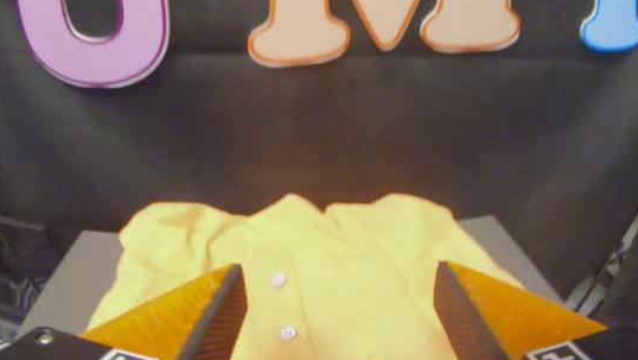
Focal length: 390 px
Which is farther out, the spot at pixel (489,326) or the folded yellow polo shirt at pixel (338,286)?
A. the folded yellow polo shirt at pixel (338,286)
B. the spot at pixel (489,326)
A.
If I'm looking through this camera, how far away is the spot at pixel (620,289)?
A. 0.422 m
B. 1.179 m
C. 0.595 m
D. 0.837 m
D.
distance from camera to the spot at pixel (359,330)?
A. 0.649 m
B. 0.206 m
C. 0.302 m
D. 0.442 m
B.
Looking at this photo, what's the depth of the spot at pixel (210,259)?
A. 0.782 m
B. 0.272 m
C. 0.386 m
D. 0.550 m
B.
